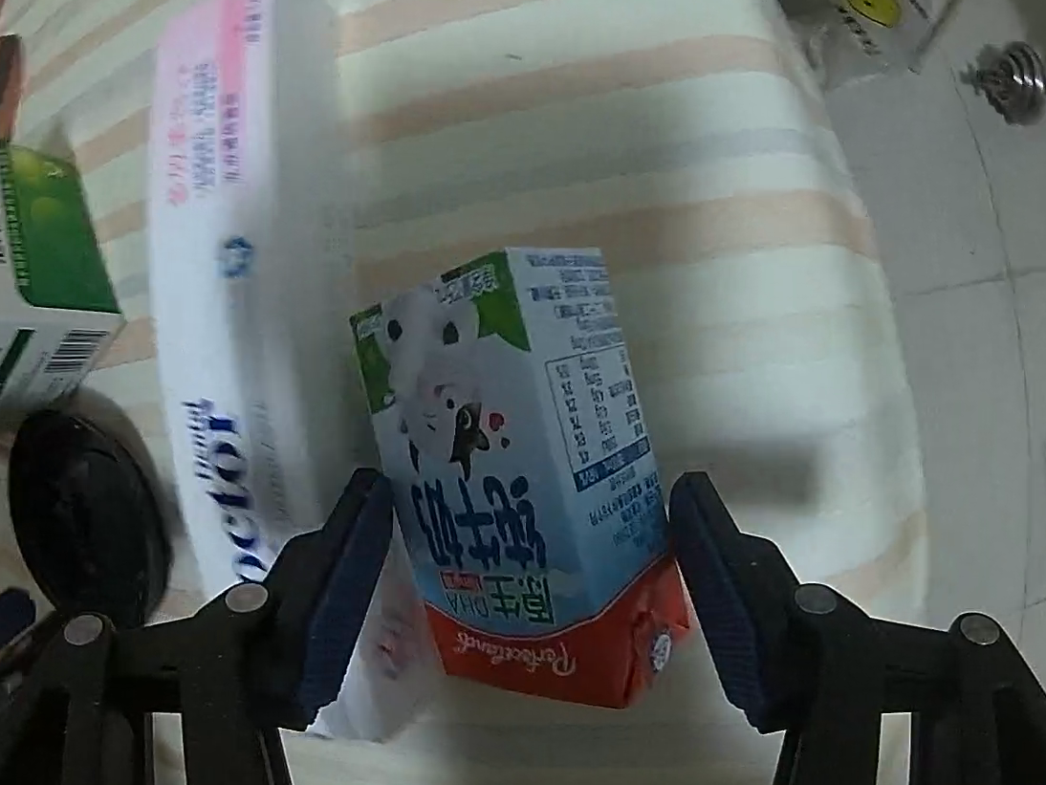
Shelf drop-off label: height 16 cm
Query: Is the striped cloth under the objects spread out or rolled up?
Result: The striped cloth is spread out.
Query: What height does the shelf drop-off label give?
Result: The label gives a height of 16 cm.
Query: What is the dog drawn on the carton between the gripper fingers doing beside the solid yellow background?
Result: The carton's background is not solid yellow; it is mostly blue and white, with red at one end.
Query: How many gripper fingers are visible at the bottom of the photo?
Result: Two gripper fingers are visible.
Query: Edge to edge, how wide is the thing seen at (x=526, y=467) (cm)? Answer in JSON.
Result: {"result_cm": 5.1}
